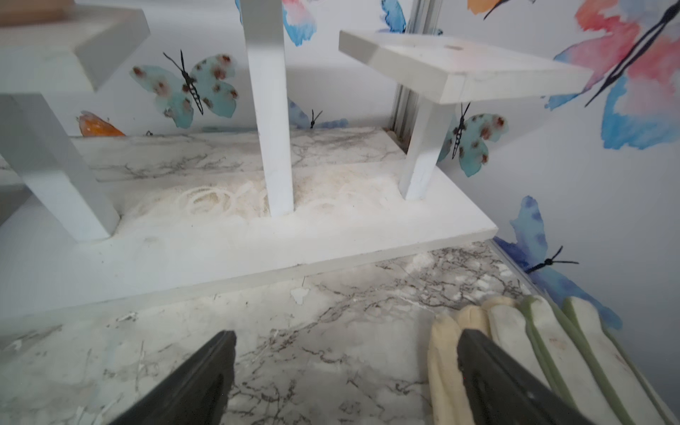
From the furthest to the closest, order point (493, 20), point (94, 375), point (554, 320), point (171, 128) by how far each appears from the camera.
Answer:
point (171, 128)
point (493, 20)
point (554, 320)
point (94, 375)

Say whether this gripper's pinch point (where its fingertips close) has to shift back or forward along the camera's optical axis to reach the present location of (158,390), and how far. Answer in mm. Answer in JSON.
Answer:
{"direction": "back", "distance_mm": 30}

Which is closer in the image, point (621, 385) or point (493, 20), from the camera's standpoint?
point (621, 385)

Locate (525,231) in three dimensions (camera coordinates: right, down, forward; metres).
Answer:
(0.227, 0.024, 0.293)

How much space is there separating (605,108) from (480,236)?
5.88 inches

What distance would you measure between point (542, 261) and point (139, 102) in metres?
0.603

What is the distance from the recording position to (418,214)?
0.274 metres

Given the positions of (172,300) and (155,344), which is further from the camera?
(172,300)

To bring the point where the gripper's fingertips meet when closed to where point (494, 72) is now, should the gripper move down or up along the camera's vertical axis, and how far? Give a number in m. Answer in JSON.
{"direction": "up", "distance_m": 0.126}

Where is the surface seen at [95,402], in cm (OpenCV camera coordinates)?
(-14.5, 10.6, 14.1)

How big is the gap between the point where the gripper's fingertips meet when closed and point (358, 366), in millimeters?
92

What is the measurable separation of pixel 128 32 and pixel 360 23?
0.346m

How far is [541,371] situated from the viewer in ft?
0.541

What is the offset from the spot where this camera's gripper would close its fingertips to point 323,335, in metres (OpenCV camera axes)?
(-0.014, 0.038, 0.087)

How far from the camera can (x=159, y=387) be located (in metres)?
0.067

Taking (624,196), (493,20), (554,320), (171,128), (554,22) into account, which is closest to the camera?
(554,320)

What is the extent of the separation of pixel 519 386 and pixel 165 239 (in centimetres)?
25.5

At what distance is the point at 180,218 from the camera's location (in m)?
0.233

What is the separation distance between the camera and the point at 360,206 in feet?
0.898

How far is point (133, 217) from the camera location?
8.96 inches

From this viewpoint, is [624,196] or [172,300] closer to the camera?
[172,300]

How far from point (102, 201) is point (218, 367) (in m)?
0.207

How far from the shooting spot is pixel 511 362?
0.074m

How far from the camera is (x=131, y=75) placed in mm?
355

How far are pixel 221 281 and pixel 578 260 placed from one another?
349 millimetres

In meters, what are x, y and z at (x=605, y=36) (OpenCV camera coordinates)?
(0.230, -0.142, 0.207)

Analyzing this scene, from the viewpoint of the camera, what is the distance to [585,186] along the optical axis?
0.236 metres
